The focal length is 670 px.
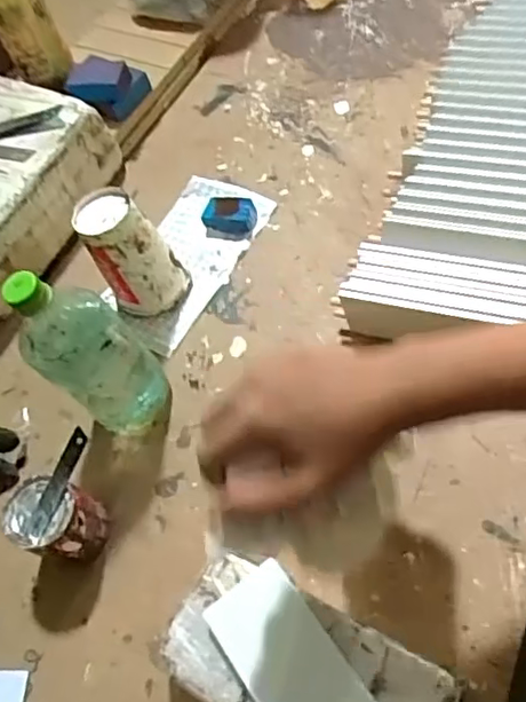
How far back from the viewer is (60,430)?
0.72m

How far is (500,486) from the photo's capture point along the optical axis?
55.5 centimetres

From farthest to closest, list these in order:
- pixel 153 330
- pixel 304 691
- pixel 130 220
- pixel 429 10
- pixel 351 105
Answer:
1. pixel 429 10
2. pixel 351 105
3. pixel 153 330
4. pixel 130 220
5. pixel 304 691

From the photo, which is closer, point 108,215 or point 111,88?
point 108,215

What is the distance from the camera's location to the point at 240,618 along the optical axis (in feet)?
1.60

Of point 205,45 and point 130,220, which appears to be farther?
point 205,45

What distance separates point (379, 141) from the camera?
0.83 m

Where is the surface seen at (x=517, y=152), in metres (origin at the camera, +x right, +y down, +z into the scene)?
(0.259, -0.201, 0.673)

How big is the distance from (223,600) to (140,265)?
14.01 inches

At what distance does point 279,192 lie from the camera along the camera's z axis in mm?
823

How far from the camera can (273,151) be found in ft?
2.84

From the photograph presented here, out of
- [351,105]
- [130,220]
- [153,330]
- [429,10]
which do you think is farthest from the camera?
[429,10]

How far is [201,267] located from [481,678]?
509 mm

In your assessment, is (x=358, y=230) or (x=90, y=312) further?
(x=358, y=230)

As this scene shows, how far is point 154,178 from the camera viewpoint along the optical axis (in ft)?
3.02

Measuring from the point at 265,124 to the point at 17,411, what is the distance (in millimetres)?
481

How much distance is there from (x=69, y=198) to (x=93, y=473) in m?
0.36

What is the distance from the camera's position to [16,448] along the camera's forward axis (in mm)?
721

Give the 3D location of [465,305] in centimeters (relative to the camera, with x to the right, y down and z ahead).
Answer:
(17.8, -4.0, 58.2)

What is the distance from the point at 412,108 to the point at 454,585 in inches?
23.33

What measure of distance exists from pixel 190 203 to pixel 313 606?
53.2 centimetres

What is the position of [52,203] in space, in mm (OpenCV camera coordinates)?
(-250, -175, 826)

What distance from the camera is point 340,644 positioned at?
1.533 ft
